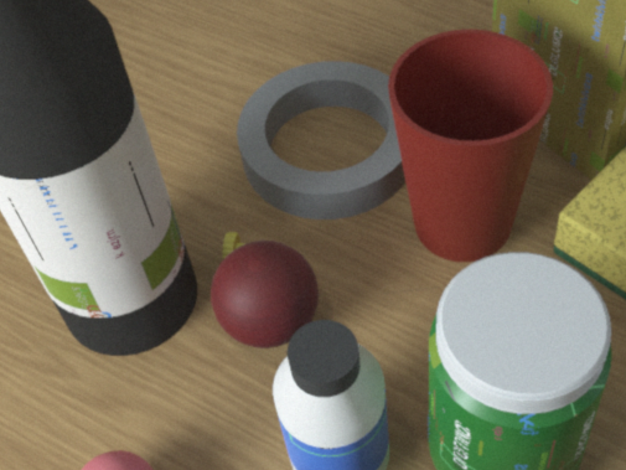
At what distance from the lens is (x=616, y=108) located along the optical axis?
0.515 m

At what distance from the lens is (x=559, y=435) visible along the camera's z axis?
0.389 meters

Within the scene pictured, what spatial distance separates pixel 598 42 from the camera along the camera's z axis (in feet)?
1.633

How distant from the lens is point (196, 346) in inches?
20.86

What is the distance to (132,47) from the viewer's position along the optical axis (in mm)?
679

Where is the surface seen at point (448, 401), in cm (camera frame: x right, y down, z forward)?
(5.6, 6.8, 39.6)

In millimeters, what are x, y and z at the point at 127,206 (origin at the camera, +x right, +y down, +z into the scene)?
(-85, -13, 446)

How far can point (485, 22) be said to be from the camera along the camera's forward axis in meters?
0.662

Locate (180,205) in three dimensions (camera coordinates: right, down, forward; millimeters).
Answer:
(-80, -18, 590)

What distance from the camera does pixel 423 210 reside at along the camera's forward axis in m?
0.518

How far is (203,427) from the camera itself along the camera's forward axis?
1.643 ft

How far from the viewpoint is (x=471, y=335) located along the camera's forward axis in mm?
383
